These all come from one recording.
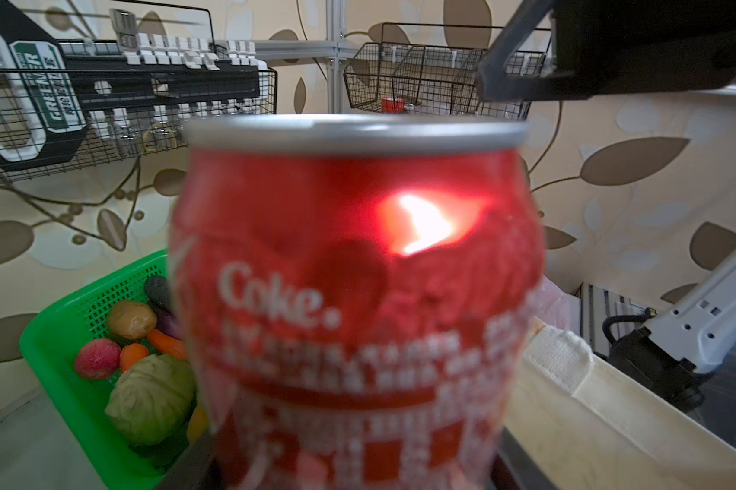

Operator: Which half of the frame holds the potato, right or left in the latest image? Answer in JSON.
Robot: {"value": "left"}
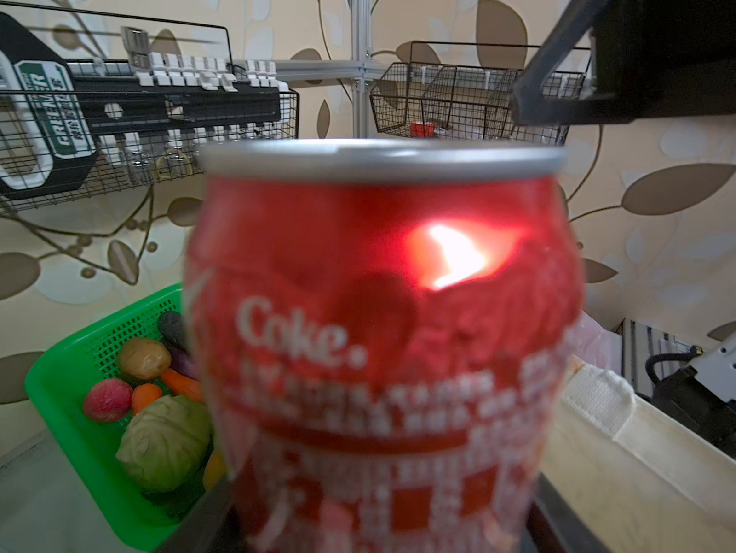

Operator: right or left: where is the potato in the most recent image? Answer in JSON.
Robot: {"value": "left"}
